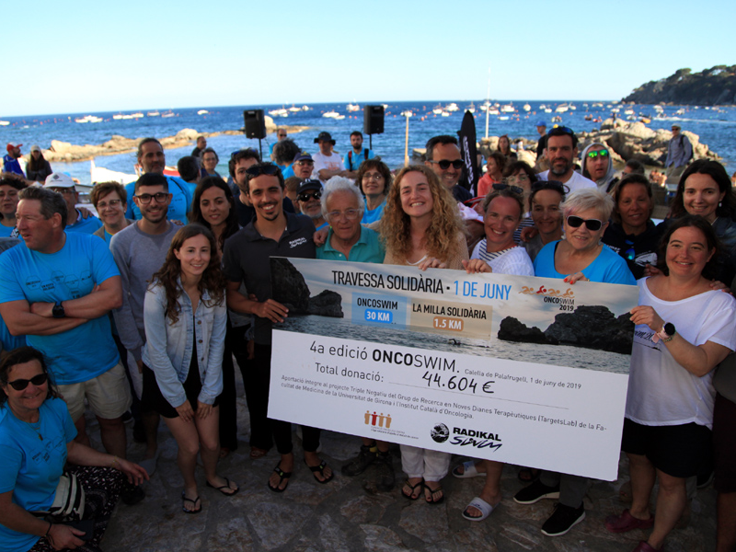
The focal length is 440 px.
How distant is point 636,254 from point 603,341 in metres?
1.18

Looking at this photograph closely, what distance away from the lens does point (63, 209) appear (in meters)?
3.02

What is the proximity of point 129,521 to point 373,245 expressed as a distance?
2644 millimetres

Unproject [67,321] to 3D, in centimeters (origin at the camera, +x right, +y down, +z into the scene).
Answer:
(-204, 31, 299)

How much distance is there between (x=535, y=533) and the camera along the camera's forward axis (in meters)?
2.93

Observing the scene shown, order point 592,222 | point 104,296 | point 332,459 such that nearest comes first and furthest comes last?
1. point 592,222
2. point 104,296
3. point 332,459

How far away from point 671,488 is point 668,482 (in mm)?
38

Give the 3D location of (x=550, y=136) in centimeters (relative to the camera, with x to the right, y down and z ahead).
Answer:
(197, -150, 472)

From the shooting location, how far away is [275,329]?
311 cm

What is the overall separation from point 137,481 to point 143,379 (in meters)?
0.70

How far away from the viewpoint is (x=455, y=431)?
2.82 m

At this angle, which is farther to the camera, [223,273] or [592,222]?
[223,273]

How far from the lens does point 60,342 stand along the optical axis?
3042 mm

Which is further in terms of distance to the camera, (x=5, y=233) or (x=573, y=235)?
(x=5, y=233)

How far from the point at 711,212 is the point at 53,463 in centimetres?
463

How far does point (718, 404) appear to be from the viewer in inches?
98.8

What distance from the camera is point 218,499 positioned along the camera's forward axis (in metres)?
3.32

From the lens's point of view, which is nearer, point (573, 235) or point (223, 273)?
point (573, 235)

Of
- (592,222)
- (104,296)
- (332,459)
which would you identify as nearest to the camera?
(592,222)

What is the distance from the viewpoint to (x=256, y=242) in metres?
3.24

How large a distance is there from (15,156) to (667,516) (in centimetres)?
1797

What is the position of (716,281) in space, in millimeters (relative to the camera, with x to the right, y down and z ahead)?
(1952, 33, 2451)

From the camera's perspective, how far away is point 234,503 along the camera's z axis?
327 centimetres
